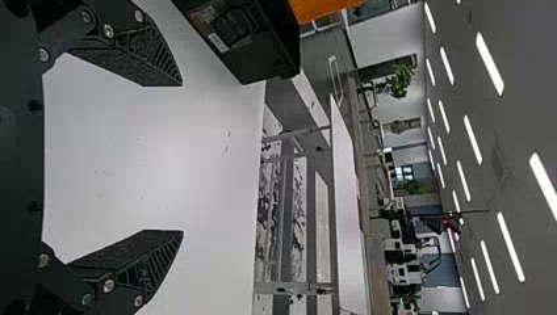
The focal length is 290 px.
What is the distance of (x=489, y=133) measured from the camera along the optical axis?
17.704ft

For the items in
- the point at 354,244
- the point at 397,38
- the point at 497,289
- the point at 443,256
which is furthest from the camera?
the point at 443,256

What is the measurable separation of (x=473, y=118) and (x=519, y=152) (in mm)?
2163

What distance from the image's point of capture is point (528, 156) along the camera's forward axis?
4016mm

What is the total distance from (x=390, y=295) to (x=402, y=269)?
919 mm

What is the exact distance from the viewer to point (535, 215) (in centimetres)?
413.9

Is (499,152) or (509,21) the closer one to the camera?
(509,21)

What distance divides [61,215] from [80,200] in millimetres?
25

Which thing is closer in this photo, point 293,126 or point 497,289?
point 293,126

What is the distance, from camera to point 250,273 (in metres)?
0.59

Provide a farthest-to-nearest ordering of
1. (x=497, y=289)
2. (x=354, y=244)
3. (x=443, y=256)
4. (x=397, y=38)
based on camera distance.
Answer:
(x=443, y=256), (x=397, y=38), (x=497, y=289), (x=354, y=244)

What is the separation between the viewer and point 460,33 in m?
6.09

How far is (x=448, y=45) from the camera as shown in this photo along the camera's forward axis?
23.482 ft

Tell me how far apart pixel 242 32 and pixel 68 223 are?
422mm

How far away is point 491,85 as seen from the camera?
4.95 meters

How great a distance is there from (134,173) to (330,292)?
1476mm

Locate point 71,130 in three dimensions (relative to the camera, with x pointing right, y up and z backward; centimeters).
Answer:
(-23.4, 2.9, -31.3)

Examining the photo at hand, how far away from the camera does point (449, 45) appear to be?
697.5cm

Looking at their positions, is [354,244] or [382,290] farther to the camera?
[382,290]

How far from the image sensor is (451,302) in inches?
406.44

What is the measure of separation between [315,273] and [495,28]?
4652mm

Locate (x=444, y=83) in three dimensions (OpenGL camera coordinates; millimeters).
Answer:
(4739, 2142, -8306)

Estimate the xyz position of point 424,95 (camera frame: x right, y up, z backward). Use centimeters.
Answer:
(491.5, 212.0, -982.6)
